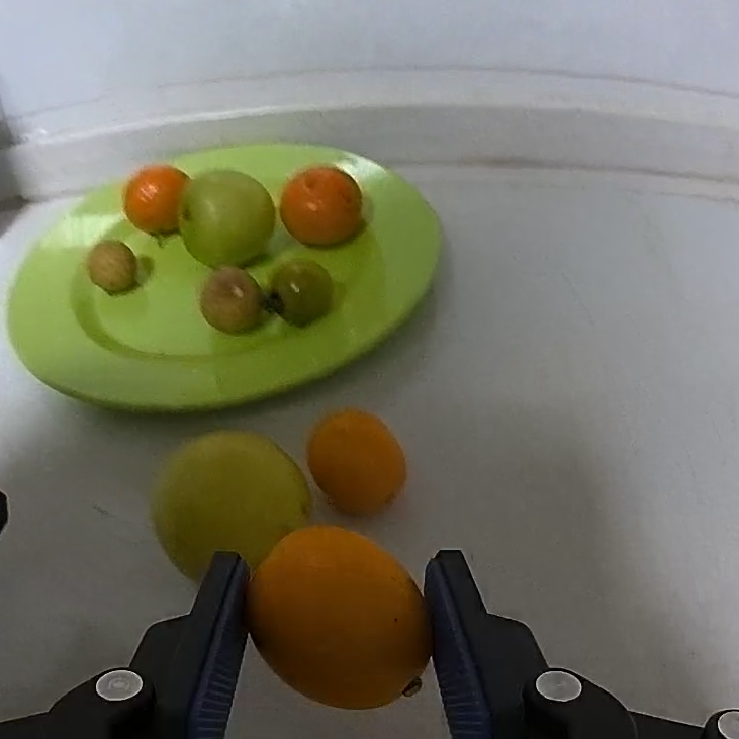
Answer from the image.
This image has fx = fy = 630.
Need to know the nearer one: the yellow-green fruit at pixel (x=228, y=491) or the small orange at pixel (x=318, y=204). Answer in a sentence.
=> Between the yellow-green fruit at pixel (x=228, y=491) and the small orange at pixel (x=318, y=204), the one closer to the camera is the yellow-green fruit.
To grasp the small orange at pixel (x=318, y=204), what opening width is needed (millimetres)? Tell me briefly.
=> The small orange at pixel (x=318, y=204) measures 42 millimetres across.
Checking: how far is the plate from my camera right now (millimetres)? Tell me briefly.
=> The plate is at a depth of 276 millimetres.
